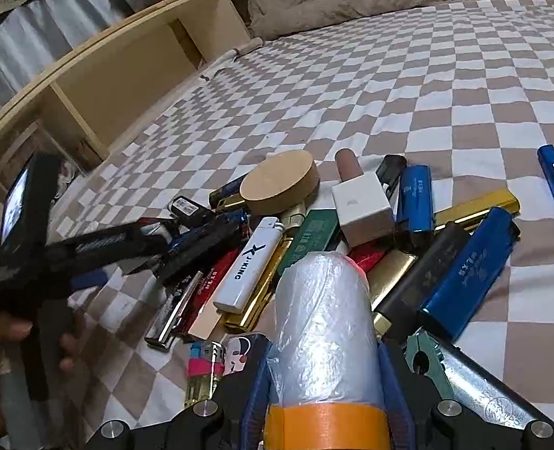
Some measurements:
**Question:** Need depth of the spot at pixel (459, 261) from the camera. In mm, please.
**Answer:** 136 mm

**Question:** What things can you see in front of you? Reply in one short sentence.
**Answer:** I can see a pile of lighters and other small items on a checkered cloth, with a gripper reaching in.

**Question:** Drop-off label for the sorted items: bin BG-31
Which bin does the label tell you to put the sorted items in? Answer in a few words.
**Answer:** Bin BG-31

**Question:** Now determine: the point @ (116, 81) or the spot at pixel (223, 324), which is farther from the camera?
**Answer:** the point @ (116, 81)

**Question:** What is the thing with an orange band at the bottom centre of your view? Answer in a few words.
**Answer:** A gripper finger wrapped in clear plastic

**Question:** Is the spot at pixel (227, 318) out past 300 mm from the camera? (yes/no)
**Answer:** no

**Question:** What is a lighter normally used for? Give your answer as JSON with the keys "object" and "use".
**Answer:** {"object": "lighter", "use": "making a small flame to light things"}

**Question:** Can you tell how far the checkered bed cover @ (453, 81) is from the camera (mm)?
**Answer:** 299 mm

